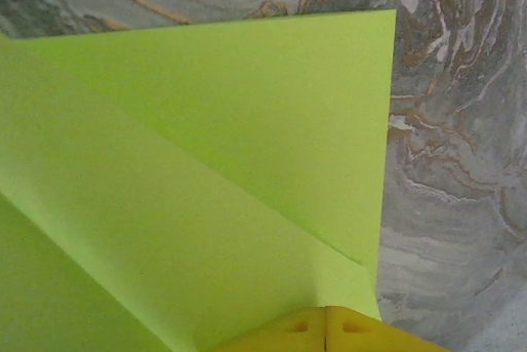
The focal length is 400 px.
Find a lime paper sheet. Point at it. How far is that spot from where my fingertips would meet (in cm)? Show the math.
Where the fingertips would meet: pixel (323, 330), depth ≈ 9.3 cm
Lime paper sheet: pixel (200, 163), depth ≈ 6.8 cm
Ahead = object depth - fingertip depth = 6.8 - 9.3 = -2.5 cm
Right of the fingertips ≈ -2.1 cm
Down from the fingertips ≈ -3.8 cm
Straight-line distance = √(ahead² + right² + down²) = √((-2.5)² + (-2.1)² + (-3.8)²) = 5.0 cm
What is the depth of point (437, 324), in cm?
16.1
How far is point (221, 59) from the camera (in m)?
0.065
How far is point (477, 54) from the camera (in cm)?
11.6
